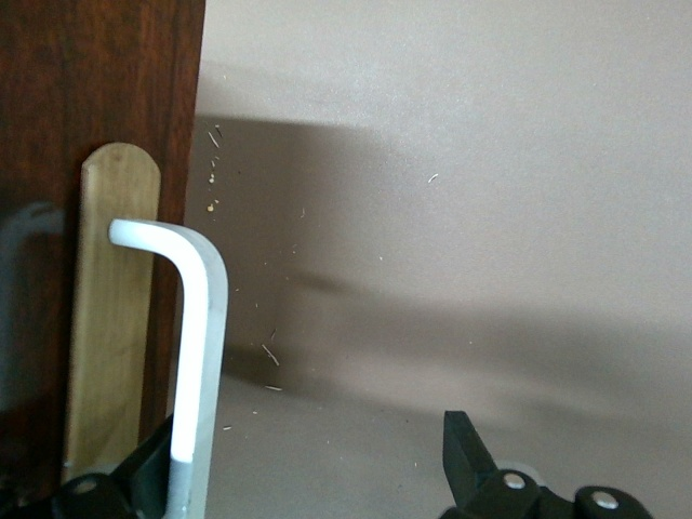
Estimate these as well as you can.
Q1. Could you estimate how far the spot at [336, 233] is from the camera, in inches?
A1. 10.0 inches.

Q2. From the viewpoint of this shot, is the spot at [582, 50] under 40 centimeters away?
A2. Yes.

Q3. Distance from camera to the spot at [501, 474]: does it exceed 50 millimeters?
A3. Yes.

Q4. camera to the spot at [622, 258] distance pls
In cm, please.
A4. 22.0 centimeters.

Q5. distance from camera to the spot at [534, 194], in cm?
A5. 22.7 centimeters.

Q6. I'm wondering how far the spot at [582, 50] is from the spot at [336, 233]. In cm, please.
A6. 16.3 centimeters.

